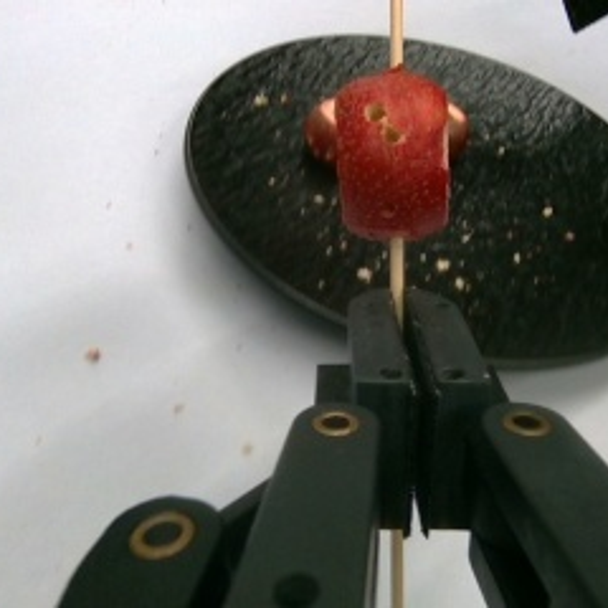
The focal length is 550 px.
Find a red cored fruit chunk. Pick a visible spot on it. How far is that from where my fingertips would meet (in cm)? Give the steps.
Where the fingertips would meet: at (389, 340), depth ≈ 11.4 cm
Red cored fruit chunk: at (391, 163), depth ≈ 8.0 cm
Forward = object depth - fingertip depth = 8.0 - 11.4 = -3.4 cm
Right of the fingertips ≈ -0.3 cm
Down from the fingertips ≈ -2.8 cm
Total distance = √(forward² + right² + down²) = √((-3.4)² + (-0.3)² + (-2.8)²) = 4.4 cm
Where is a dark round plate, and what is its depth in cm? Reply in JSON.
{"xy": [556, 259], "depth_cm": 21.8}
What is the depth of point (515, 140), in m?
0.27
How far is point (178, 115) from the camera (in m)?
0.26
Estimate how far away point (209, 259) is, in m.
0.20
